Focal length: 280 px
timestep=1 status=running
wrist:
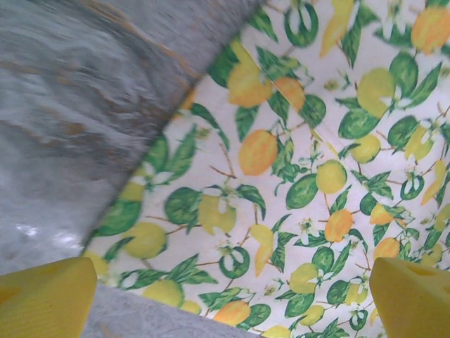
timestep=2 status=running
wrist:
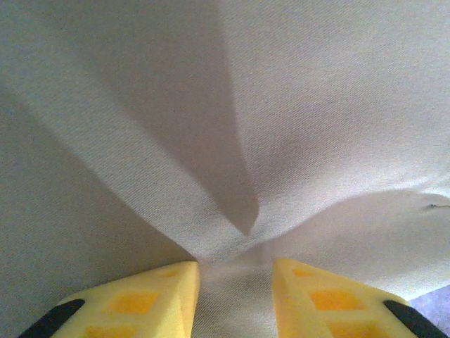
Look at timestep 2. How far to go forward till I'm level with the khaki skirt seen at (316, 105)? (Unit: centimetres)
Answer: 1.2 cm
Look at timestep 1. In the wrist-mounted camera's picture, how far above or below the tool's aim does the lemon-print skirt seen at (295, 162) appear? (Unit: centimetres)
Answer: up by 0.8 cm
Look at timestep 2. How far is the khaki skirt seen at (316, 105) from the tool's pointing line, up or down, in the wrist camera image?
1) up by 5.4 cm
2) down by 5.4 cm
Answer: 1
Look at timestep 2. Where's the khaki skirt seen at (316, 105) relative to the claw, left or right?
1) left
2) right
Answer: 2
